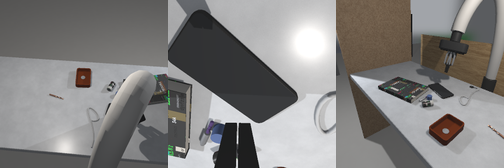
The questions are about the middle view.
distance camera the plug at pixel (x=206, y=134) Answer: 25.9 cm.
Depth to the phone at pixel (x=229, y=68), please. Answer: 18.5 cm.
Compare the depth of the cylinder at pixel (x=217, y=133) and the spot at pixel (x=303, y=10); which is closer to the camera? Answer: The spot at pixel (x=303, y=10).
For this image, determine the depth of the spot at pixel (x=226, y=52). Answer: 17.3 cm.
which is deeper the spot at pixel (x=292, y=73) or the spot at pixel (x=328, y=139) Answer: The spot at pixel (x=328, y=139).
